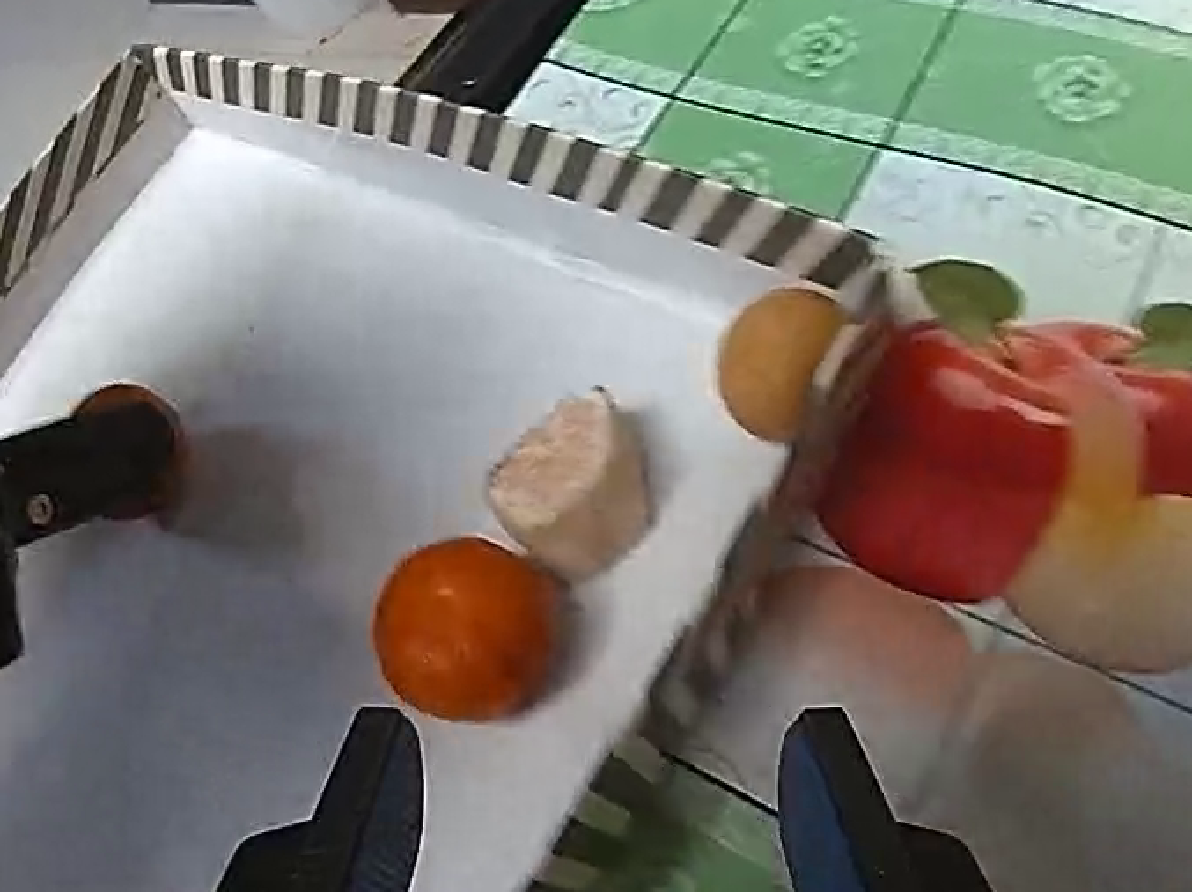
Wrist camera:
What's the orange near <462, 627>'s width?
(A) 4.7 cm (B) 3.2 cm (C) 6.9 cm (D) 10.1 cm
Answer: B
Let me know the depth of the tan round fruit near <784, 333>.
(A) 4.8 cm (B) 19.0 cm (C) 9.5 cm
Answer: B
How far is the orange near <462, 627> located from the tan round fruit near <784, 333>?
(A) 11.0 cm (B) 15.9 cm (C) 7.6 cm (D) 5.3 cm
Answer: C
